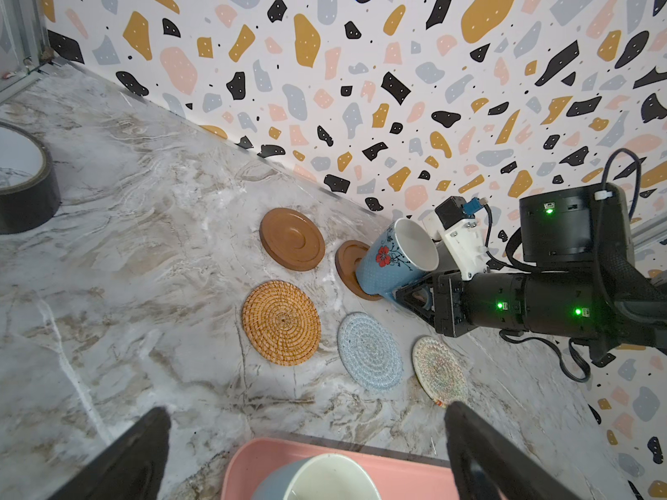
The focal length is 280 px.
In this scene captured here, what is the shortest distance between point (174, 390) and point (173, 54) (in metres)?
0.461

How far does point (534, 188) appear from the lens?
646 mm

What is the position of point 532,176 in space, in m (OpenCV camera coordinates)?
(0.401, -0.137, 0.626)

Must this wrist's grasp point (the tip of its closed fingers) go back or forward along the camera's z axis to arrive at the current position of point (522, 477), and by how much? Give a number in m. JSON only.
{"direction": "back", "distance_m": 0.026}

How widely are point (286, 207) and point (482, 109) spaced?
0.374 metres

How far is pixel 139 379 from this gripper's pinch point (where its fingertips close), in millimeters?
230

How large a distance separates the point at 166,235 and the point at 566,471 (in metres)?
0.708

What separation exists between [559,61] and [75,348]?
0.718 meters

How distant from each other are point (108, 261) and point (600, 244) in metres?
0.457

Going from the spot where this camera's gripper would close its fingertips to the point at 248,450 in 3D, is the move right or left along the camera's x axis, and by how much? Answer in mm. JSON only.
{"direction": "left", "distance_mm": 69}

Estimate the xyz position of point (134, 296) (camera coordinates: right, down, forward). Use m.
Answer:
(-0.210, 0.046, 0.273)

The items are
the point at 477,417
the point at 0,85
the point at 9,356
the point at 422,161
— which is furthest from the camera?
the point at 422,161

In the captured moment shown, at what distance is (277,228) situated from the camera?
427mm

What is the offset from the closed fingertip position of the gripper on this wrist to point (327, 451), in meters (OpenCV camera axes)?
(0.003, 0.140, 0.192)

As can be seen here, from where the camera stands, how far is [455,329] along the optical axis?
0.320 metres

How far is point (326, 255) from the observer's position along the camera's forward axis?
46.8cm

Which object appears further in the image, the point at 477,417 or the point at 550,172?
the point at 550,172

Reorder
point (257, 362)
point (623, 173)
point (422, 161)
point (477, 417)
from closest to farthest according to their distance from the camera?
point (477, 417) → point (257, 362) → point (422, 161) → point (623, 173)

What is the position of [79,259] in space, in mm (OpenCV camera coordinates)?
(-262, 9, 262)

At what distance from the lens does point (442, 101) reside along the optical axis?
51.0 centimetres

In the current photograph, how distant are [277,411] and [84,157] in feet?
1.228

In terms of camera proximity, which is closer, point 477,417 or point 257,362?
point 477,417

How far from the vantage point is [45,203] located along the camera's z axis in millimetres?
254

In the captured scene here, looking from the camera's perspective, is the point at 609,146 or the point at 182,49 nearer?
the point at 182,49

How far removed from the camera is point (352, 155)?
57.0 centimetres

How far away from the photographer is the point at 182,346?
0.272 meters

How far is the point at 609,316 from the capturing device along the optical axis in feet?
0.821
